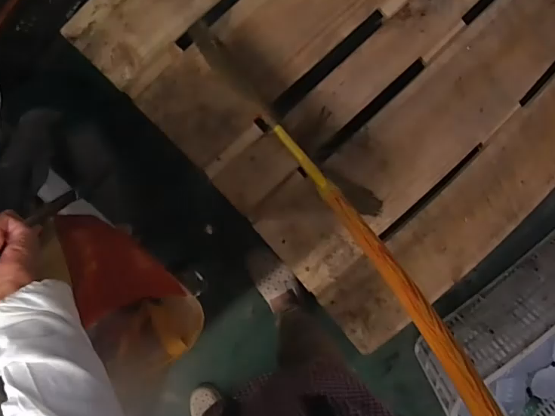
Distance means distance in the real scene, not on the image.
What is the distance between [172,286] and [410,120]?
601 mm

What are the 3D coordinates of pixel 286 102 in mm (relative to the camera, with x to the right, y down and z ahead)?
(23, -200, 879)

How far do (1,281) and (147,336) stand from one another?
29.0 cm

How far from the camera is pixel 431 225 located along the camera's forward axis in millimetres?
955

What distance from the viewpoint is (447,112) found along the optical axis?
2.942 feet

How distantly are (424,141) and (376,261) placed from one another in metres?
0.473

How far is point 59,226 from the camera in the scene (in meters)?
0.665

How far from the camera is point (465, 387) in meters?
0.365

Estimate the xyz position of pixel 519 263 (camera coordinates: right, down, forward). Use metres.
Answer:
(0.644, 0.115, 1.094)

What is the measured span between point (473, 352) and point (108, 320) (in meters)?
0.795

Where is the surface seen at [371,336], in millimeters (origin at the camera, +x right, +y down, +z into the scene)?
(218, 273, 993)

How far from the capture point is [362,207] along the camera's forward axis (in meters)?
0.935

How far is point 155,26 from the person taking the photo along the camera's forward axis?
2.727 feet

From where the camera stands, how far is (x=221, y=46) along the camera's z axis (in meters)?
0.753

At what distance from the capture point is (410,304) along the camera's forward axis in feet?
1.494

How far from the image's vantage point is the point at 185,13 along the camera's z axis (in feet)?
2.768

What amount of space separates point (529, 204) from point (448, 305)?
0.316 meters
